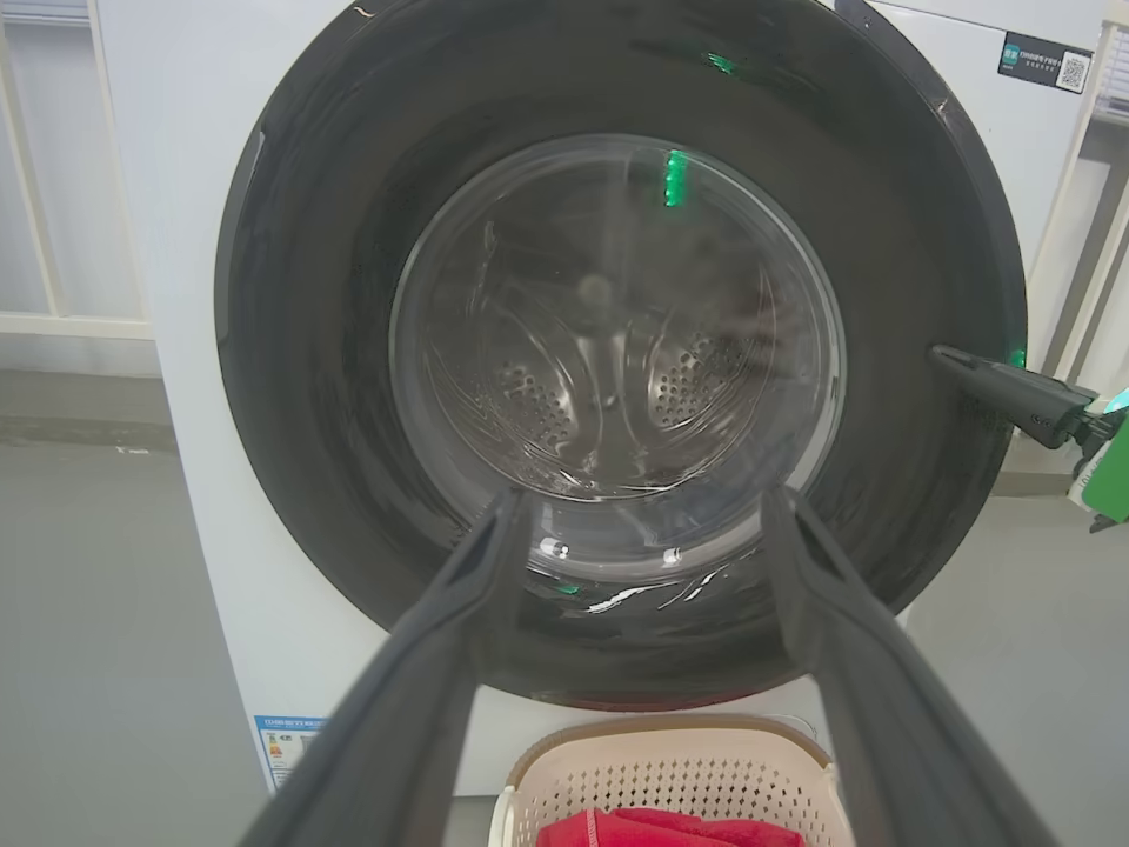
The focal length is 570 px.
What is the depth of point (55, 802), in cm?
53.8
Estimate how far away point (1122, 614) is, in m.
1.040
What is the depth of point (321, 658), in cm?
48.2
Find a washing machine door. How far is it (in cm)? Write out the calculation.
Pixel: (902, 293)
Edges: (220, 355), (1023, 355)
Span in the image = 1023 − 220 = 803 px
Real span ≈ 49.6 cm
Distance from the camera = focal length × real span / span in the image = 570 × 49.6 / 803 = 35.2 cm
